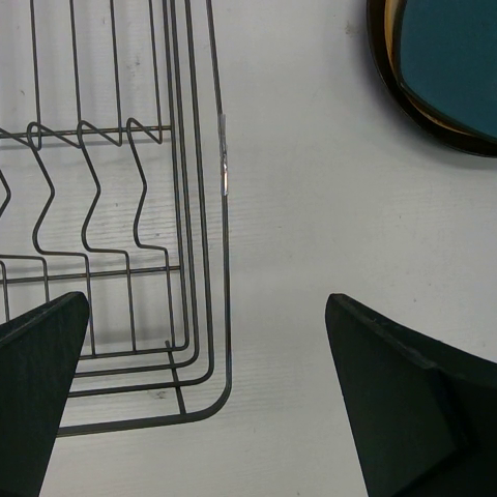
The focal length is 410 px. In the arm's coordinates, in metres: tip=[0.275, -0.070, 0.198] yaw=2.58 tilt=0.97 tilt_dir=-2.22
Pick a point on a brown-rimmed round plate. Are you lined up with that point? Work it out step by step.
Brown-rimmed round plate: pixel (389, 72)
Where the gripper would land if lowered straight down: (185, 292)
Error right in the image ≈ 0.156 m
Error up in the image ≈ 0.174 m
Image right, in the arm's axes = (cos(yaw), sin(yaw)) = (cos(2.58), sin(2.58)) = (-0.846, 0.533)
Image up, in the arm's axes = (-sin(yaw), cos(yaw)) = (-0.533, -0.846)
Move = error right * image right + error up * image up = 0.156 * (-0.846, 0.533) + 0.174 * (-0.533, -0.846) = (-0.225, -0.064) m
New position = tip + move = (0.275, -0.070) + (-0.225, -0.064) = (0.050, -0.134) m
Length of the move = sqrt((-0.225)^2 + (-0.064)^2) = 0.234 m
Lined up (within 0.02 m)? 0.234 >= 0.02, so no
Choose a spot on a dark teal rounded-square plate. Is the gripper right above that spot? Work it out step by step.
Dark teal rounded-square plate: pixel (485, 62)
Where the gripper would land if lowered straight down: (185, 292)
Error right in the image ≈ 0.238 m
Error up in the image ≈ 0.187 m
Image right, in the arm's axes = (cos(yaw), sin(yaw)) = (cos(2.58), sin(2.58)) = (-0.846, 0.533)
Image up, in the arm's axes = (-sin(yaw), cos(yaw)) = (-0.533, -0.846)
Move = error right * image right + error up * image up = 0.238 * (-0.846, 0.533) + 0.187 * (-0.533, -0.846) = (-0.301, -0.031) m
New position = tip + move = (0.275, -0.070) + (-0.301, -0.031) = (-0.026, -0.101) m
Length of the move = sqrt((-0.301)^2 + (-0.031)^2) = 0.303 m
Lined up (within 0.02 m)? 0.303 >= 0.02, so no
